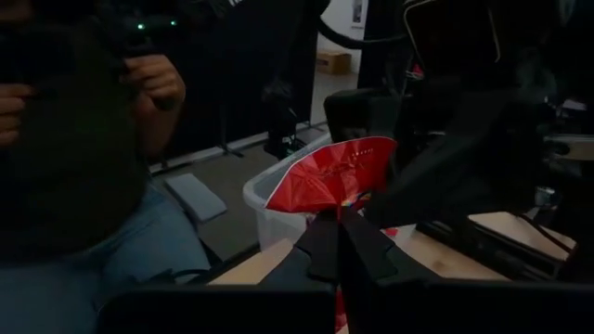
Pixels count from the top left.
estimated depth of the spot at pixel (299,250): 7.2 cm
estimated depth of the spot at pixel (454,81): 17.2 cm
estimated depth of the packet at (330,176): 11.8 cm
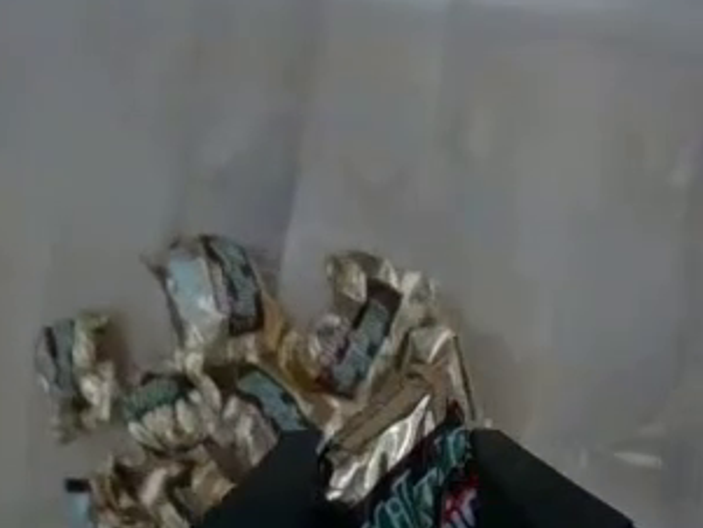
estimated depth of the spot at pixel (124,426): 26.4 cm
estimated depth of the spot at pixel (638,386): 24.1 cm
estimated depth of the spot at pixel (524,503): 8.0 cm
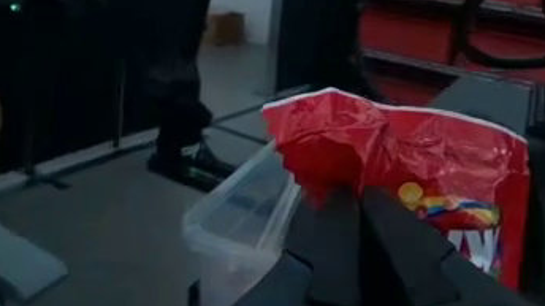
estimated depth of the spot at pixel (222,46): 517.5 cm
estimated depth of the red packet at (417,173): 11.9 cm
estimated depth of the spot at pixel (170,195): 261.4 cm
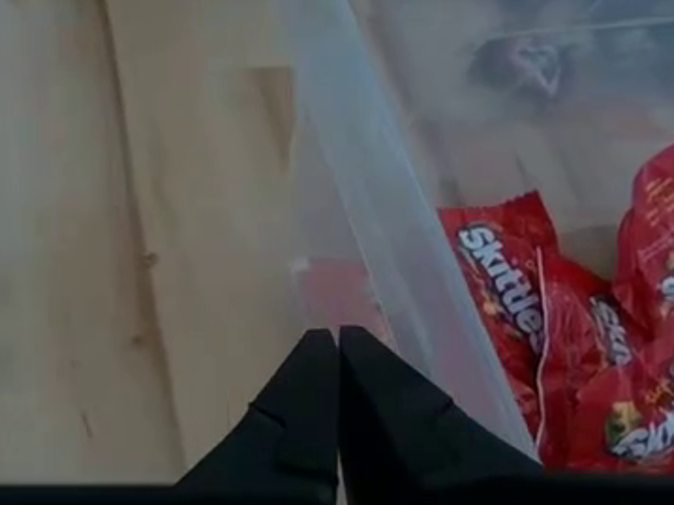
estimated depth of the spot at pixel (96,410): 21.0 cm
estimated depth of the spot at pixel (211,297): 24.0 cm
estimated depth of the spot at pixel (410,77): 30.9 cm
